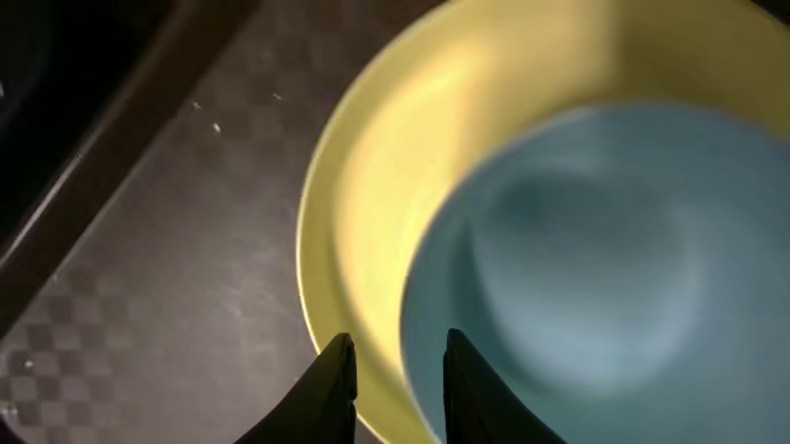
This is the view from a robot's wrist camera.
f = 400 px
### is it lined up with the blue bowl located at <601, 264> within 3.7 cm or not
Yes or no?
No

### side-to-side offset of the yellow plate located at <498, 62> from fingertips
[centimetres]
4 cm to the right

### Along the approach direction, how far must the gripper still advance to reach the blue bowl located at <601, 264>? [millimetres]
54 mm

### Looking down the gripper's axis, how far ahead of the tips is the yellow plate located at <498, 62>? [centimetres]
8 cm

